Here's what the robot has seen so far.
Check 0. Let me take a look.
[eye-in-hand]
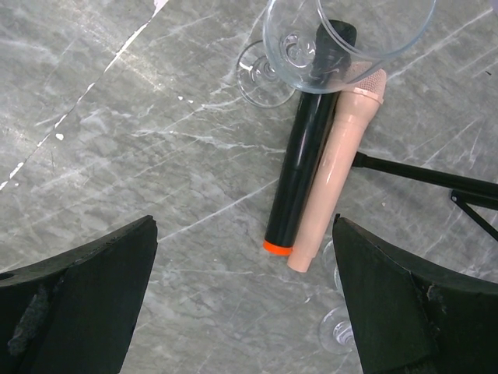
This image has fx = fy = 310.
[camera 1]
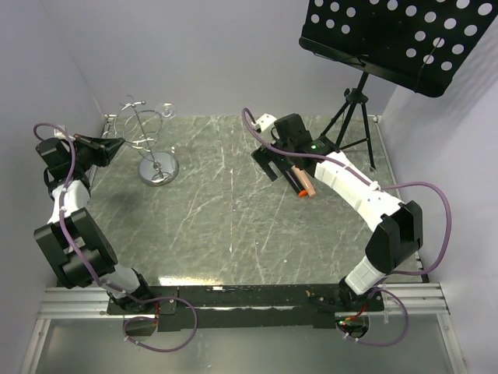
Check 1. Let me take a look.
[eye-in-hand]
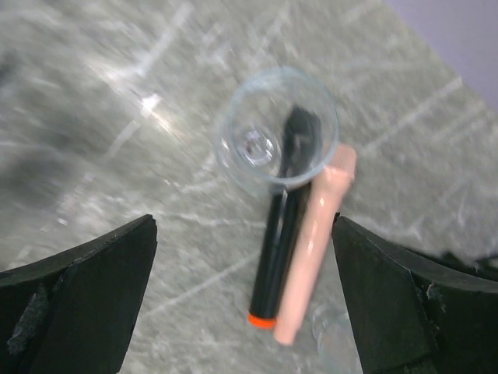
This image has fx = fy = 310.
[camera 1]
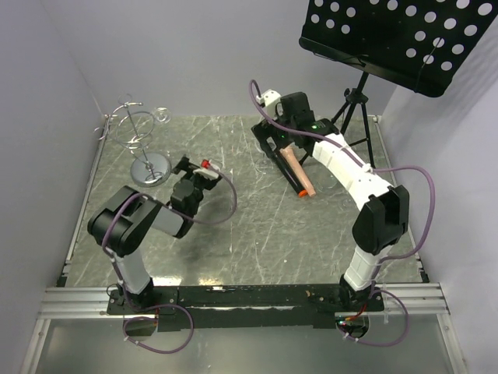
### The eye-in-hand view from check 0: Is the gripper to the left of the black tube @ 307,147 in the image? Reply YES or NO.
YES

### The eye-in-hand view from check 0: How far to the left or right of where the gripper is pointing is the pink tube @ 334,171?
right by 0.089 m

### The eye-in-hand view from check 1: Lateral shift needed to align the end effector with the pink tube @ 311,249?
right by 0.068 m

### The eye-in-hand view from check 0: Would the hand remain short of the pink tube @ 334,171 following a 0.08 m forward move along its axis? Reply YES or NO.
YES

